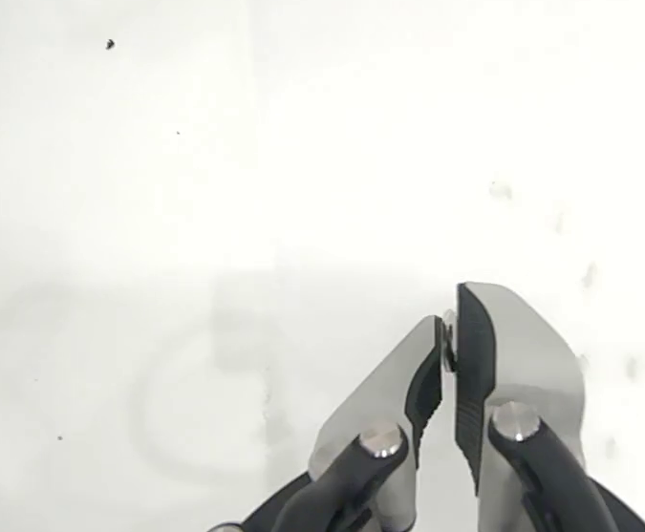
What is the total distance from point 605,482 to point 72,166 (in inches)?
8.11

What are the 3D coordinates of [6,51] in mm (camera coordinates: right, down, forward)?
(-109, -74, 184)

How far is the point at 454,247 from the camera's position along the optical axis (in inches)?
5.57

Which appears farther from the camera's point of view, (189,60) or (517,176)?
(189,60)

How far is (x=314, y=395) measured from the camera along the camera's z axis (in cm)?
14.9

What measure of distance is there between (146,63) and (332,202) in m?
0.079

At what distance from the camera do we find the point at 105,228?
6.68 inches

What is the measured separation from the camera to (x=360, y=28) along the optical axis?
154mm

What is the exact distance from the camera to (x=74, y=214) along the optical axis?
0.173 m

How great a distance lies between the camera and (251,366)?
15.4 cm

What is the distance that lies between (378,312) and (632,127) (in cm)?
10.0

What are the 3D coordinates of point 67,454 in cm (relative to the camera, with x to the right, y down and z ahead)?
(-8.7, 6.5, 16.8)

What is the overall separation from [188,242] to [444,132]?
90mm

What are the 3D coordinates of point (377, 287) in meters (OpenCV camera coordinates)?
(0.018, 0.007, 0.146)

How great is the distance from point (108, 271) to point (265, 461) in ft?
0.269

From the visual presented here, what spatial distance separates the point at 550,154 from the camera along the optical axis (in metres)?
0.137

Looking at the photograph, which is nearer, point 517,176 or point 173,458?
point 517,176

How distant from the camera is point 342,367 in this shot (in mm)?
147

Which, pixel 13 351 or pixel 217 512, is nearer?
pixel 217 512

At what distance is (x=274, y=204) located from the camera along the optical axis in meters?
0.156
